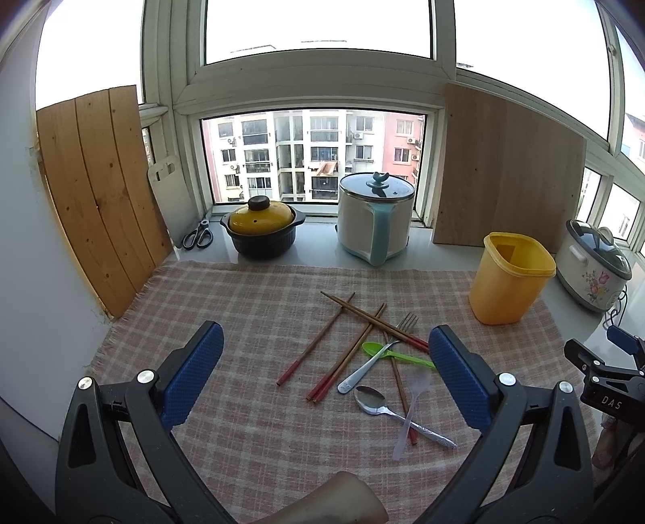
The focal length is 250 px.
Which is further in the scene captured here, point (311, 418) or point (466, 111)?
point (466, 111)

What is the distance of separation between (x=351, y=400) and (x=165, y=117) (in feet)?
2.509

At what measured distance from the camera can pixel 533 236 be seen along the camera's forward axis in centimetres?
54.9

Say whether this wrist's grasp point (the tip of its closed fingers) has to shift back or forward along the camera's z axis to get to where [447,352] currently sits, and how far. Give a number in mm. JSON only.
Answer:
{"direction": "back", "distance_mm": 42}

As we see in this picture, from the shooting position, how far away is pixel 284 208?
563 mm

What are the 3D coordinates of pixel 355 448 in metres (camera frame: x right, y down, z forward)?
(0.040, 0.239, 0.235)

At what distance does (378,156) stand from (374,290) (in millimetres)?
382

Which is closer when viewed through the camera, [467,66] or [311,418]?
[311,418]

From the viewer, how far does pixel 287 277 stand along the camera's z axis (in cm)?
50.0

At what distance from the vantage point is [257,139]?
62.9cm

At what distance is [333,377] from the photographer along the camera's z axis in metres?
0.316

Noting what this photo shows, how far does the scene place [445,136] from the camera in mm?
484

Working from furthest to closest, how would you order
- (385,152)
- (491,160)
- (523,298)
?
(385,152) > (491,160) > (523,298)

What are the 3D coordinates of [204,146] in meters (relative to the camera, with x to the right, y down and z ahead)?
(-0.354, -0.321, 0.632)

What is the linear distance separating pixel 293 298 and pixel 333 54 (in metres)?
0.547

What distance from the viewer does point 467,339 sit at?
0.359 meters

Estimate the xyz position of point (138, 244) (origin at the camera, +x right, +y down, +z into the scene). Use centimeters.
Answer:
(-42.0, -2.2, 44.9)

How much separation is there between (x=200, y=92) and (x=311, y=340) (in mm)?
641

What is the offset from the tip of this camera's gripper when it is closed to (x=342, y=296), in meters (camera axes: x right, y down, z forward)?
(0.036, 0.044, 0.324)

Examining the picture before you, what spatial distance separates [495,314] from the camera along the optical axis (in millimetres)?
355

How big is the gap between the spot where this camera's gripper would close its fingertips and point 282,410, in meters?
0.234

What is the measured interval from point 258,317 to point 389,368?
23.3 centimetres

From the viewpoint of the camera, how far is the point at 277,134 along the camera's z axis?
24.39 inches

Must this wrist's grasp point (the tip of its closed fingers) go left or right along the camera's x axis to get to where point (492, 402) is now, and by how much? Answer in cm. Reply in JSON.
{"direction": "right", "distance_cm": 5.5}

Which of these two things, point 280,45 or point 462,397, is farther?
point 280,45

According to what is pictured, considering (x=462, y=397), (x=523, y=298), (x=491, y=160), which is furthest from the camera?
(x=491, y=160)

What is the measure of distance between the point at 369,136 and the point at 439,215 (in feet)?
0.906
